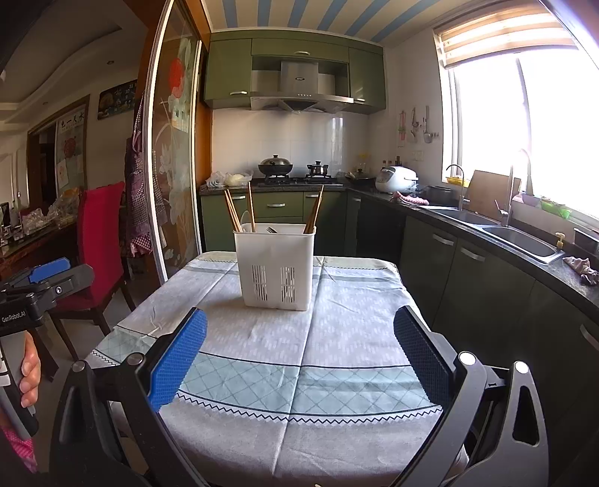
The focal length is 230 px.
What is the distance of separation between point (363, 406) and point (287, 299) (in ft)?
0.80

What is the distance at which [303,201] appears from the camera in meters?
1.95

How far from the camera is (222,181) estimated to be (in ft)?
6.48

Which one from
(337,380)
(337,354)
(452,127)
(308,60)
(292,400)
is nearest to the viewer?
(292,400)

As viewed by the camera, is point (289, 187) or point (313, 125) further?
point (313, 125)

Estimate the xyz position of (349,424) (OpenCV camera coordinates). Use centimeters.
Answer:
(6.2, 21.1, 21.1)

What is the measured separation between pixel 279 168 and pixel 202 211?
0.78 meters

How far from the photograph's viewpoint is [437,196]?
135.5 cm

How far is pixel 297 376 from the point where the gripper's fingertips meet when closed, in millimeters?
216

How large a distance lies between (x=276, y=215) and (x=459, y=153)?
161.2 cm

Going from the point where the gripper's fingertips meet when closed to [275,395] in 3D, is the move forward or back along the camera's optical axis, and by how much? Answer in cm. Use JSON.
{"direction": "forward", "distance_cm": 12.7}

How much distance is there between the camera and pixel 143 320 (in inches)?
14.75

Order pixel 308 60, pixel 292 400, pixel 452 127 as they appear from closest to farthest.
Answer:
1. pixel 292 400
2. pixel 452 127
3. pixel 308 60

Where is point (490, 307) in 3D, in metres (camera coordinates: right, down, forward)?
(0.698, 0.217, 0.595)

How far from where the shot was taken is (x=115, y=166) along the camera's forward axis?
1982mm

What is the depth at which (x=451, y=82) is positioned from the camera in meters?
1.16

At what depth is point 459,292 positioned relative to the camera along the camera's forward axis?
769mm

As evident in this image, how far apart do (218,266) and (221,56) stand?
80.78 inches

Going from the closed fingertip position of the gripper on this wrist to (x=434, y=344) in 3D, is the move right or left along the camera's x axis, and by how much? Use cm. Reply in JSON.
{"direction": "right", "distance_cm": 5.3}

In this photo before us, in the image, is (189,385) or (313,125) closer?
(189,385)

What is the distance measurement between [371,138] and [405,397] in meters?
2.59

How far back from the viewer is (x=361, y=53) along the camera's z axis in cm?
164.5

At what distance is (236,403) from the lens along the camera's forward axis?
23.9 centimetres

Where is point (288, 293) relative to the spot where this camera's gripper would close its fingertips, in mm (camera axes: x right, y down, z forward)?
(-18, 50, 297)

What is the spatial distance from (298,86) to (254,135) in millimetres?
696

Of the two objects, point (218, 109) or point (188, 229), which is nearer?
point (188, 229)

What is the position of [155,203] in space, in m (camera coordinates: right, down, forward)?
(-0.702, -0.218, 0.972)
